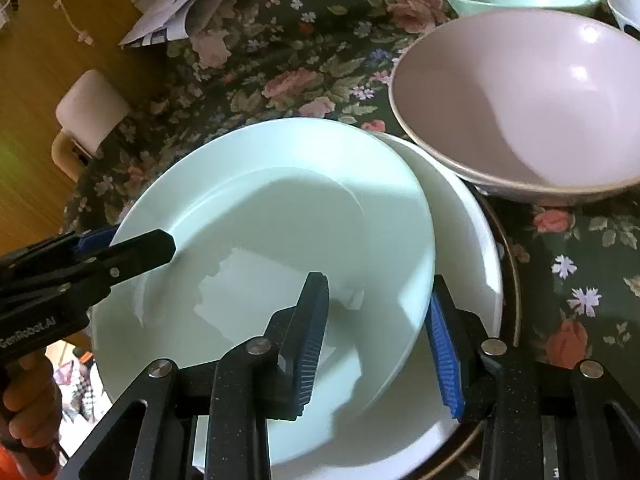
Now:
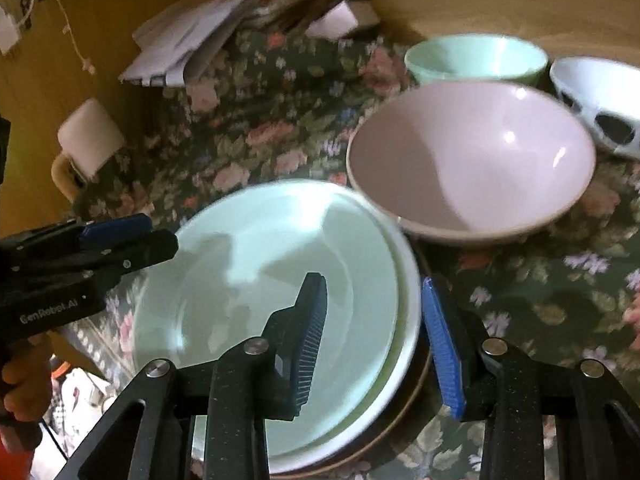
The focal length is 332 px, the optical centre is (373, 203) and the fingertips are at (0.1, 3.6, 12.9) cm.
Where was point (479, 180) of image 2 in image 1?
[550, 125]
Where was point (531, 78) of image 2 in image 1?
[588, 10]
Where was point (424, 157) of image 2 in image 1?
[478, 98]
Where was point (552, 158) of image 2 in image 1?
[636, 100]
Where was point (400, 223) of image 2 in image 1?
[462, 173]
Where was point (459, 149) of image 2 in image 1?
[520, 87]
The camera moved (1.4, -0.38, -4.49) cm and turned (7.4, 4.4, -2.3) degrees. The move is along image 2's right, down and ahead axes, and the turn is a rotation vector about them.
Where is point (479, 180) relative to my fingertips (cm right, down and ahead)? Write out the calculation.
In image 1: (550, 125)
Lens distortion: too large to triangulate
Estimated depth ≈ 23.5 cm
Right of the camera ≈ 7.8 cm
Down from the camera ≈ -1.7 cm
From the fingertips = (right, down, depth) - fingertips = (7.8, -1.7, 23.5) - (0.1, 3.6, 12.9) = (7.7, -5.3, 10.6) cm
Between the fingers? no
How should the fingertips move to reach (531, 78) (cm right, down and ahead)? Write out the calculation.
In image 1: (588, 10)
Lens distortion: too large to triangulate
Estimated depth ≈ 24.8 cm
Right of the camera ≈ 13.7 cm
Down from the camera ≈ -10.8 cm
From the fingertips = (right, down, depth) - fingertips = (13.7, -10.8, 24.8) - (0.1, 3.6, 12.9) = (13.6, -14.4, 11.9) cm
Between the fingers? no
